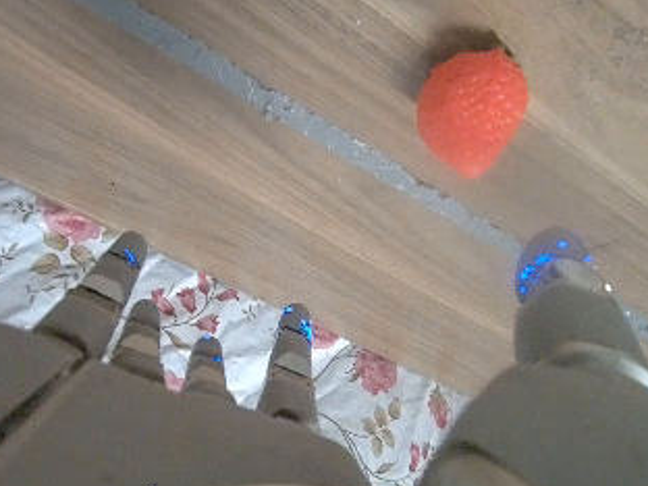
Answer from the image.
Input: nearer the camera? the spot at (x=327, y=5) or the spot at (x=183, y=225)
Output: the spot at (x=327, y=5)
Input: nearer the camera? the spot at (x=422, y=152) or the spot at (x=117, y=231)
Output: the spot at (x=422, y=152)
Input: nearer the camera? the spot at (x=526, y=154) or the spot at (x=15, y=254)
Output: the spot at (x=526, y=154)
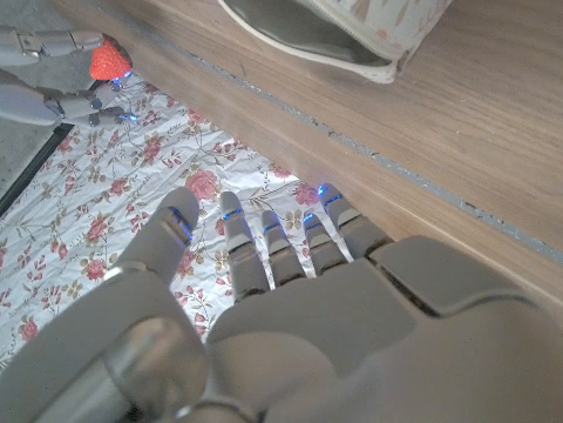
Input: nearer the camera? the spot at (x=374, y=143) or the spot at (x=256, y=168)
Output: the spot at (x=374, y=143)
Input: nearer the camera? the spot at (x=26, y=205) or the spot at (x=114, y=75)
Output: the spot at (x=114, y=75)
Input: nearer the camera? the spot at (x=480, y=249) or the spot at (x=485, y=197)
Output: the spot at (x=485, y=197)
